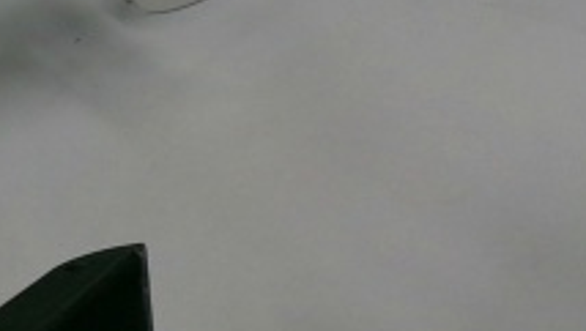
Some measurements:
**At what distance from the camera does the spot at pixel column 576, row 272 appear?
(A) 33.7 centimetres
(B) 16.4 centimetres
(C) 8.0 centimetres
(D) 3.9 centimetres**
(B)

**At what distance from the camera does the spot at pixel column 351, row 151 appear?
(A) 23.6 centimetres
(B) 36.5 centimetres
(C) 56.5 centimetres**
(A)

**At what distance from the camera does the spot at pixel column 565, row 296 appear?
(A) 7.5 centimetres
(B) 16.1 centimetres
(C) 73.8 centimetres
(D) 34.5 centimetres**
(B)

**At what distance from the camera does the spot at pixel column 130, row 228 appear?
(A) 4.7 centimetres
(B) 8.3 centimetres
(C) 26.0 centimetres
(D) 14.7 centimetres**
(C)

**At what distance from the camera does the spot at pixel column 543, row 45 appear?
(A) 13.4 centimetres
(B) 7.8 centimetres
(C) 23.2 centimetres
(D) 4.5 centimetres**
(C)

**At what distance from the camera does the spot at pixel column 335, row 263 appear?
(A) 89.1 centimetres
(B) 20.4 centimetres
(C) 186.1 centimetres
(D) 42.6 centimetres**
(B)

